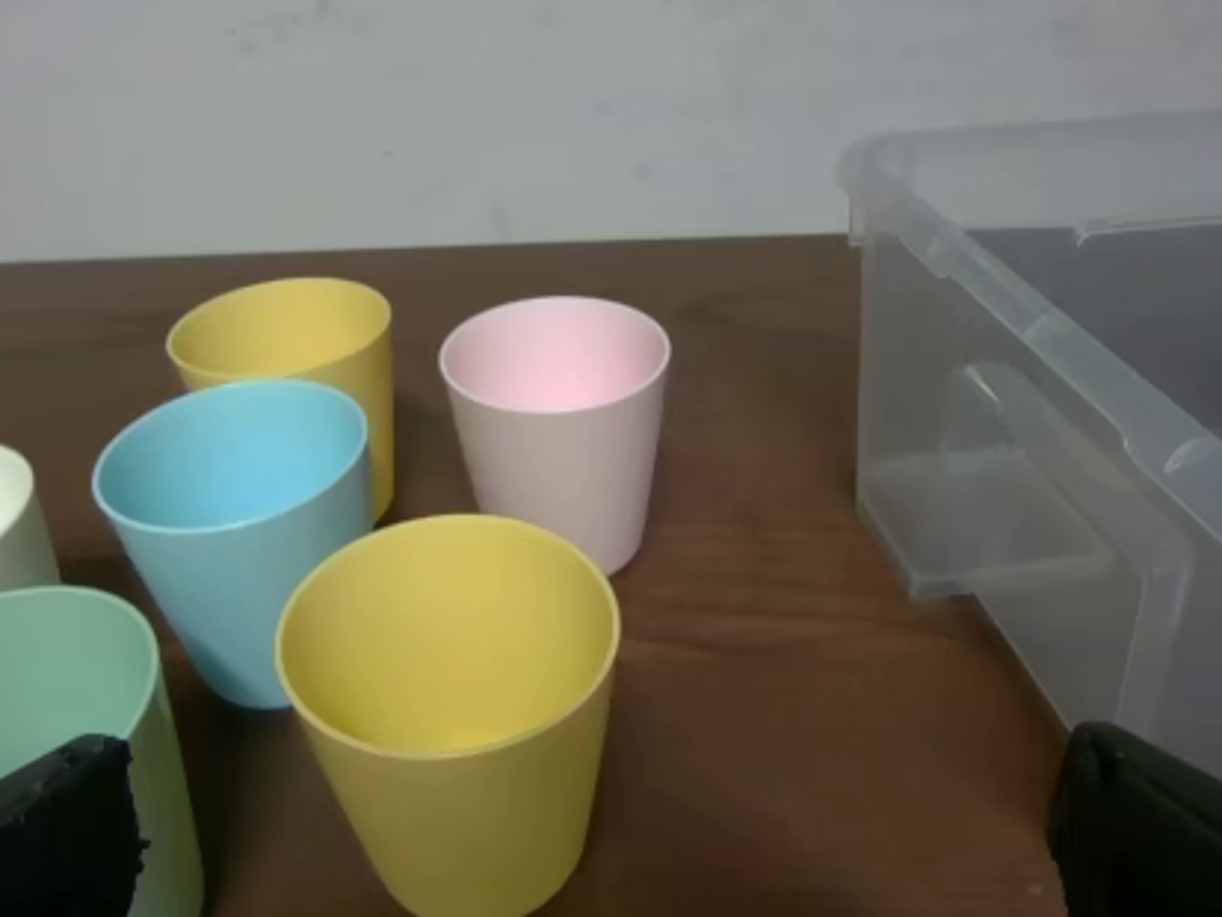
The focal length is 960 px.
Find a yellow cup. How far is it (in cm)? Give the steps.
Position in the image: (454, 619)
Opposite edges: (391, 527), (565, 876)
Apparent size = sqrt((565 - 391)^2 + (876 - 527)^2) = 390 px
Physical size: about 9.7 cm
Depth = focal length * physical size / apparent size = 960 * 9.7 / 390 = 23.9 cm
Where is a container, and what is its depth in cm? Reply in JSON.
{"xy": [1190, 462], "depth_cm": 18.0}
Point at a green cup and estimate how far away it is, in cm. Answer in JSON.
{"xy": [25, 672], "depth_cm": 23.3}
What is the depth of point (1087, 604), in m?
0.250
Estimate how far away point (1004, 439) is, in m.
0.265
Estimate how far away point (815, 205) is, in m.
0.580
